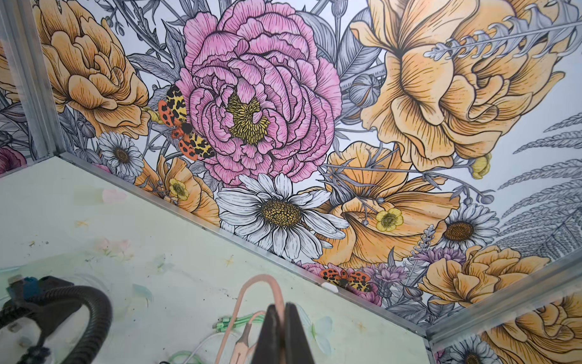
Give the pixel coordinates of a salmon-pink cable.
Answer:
(243, 289)

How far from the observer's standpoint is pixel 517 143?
1.252ft

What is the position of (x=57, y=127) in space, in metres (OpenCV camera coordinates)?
(-0.619, -0.134, 0.543)

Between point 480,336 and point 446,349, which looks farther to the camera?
point 446,349

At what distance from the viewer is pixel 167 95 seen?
456mm

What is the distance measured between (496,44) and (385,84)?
0.15 metres

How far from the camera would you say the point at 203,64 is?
16.30 inches

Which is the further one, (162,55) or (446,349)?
(446,349)

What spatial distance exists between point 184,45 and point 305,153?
299mm

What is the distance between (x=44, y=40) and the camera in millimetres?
446

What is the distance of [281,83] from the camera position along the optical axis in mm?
406

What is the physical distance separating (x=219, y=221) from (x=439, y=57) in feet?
1.90

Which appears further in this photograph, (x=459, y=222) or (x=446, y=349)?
(x=446, y=349)

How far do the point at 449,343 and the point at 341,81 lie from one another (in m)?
0.73

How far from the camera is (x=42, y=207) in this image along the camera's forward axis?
0.43 meters

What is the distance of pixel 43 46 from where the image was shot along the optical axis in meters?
0.45

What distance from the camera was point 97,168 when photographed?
1.909 feet

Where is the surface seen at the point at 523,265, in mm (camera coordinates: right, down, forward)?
(510, 172, 485)
